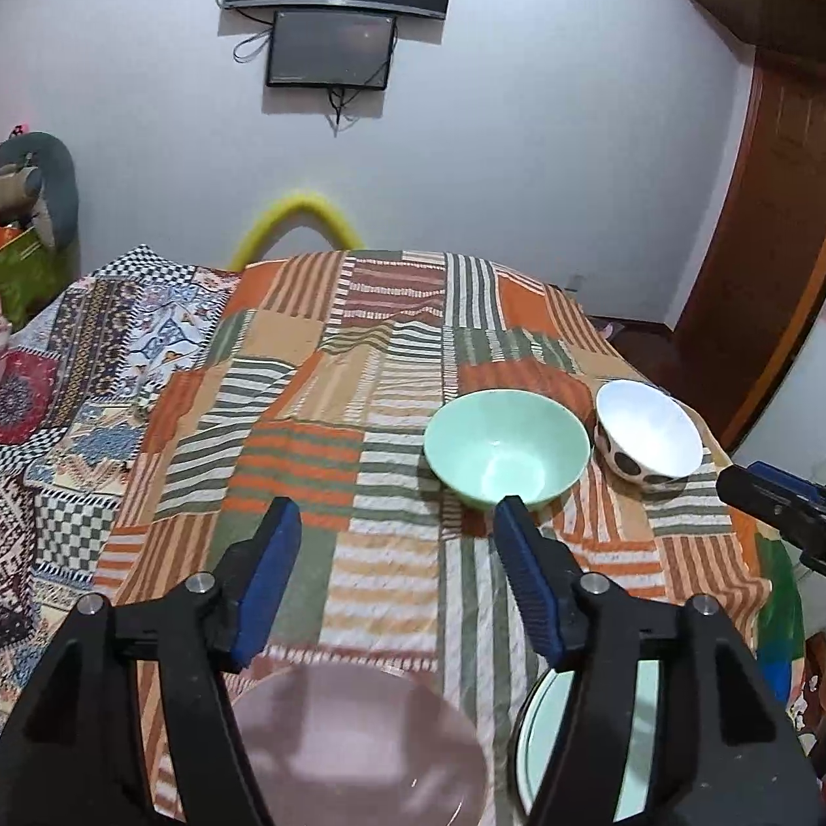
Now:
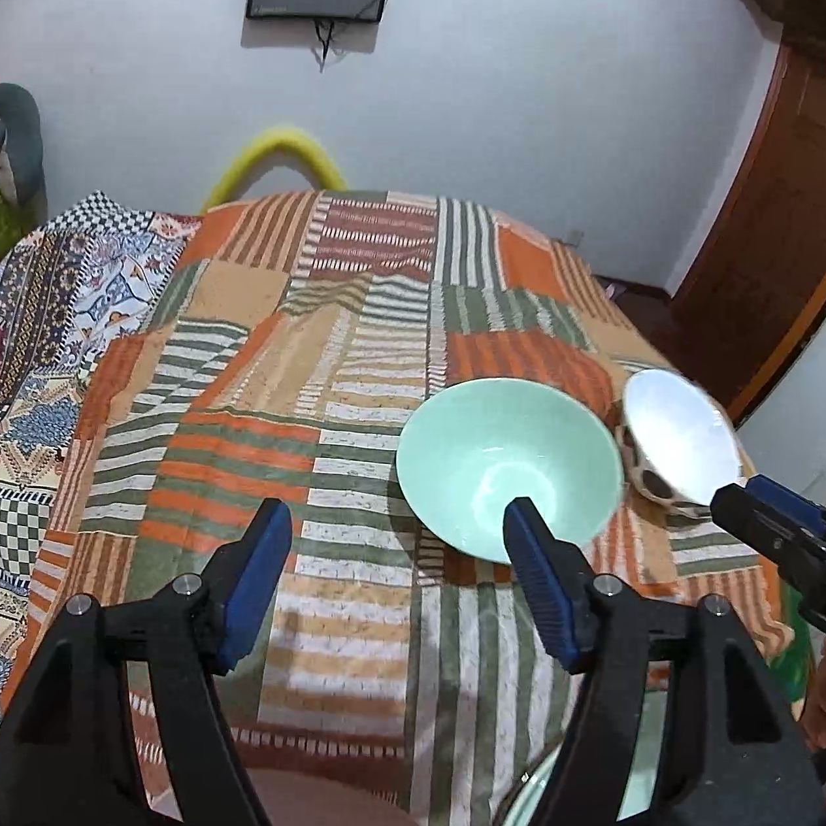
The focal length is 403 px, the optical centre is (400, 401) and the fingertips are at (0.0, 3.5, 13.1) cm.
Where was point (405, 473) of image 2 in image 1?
[431, 456]
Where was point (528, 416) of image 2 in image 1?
[522, 416]
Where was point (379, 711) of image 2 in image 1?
[416, 630]
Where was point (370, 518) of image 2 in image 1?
[405, 492]
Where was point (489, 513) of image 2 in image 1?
[494, 489]
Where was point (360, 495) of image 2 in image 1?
[397, 476]
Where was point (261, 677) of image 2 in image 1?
[323, 608]
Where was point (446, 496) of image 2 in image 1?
[462, 474]
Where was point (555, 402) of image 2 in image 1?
[541, 403]
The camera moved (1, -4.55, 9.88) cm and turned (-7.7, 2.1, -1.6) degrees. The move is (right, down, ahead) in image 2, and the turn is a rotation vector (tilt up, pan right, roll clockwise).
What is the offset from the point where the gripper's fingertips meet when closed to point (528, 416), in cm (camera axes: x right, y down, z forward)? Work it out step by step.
Match in image 1: (522, 416)
Lens distortion: small
Corrected for the turn = (522, 416) rotated by (7.7, -2.1, 1.6) degrees = (507, 365)
Shift in y = 365 - 416 = -51 px
Pixels from centre = 365 - 401 = -36 px
Depth = (focal length * move down - pixels from centre * move ahead) / shift = (403 * (-4.55) - (-36) * 9.88) / (-51) = (-1833.65 - (-355.68)) / (-51) = -1477.97 / (-51) = 29.0 cm
Right of the camera ~ 9.7 cm
Down from the camera ~ 1.1 cm
From the fingertips = (right, down, depth) - fingertips = (9.7, 1.1, 29.0) - (0.0, 3.5, 13.1) = (9.7, -2.4, 15.9) cm
Between the fingers? no
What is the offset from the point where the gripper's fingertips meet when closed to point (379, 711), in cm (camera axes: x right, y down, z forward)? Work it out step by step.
Match in image 1: (416, 630)
Lens distortion: too large to triangulate
Estimated depth ~ 17.6 cm
Right of the camera ~ -1.2 cm
Down from the camera ~ 17.4 cm
From the fingertips = (right, down, depth) - fingertips = (-1.2, 17.4, 17.6) - (0.0, 3.5, 13.1) = (-1.2, 13.9, 4.5) cm
Between the fingers? no
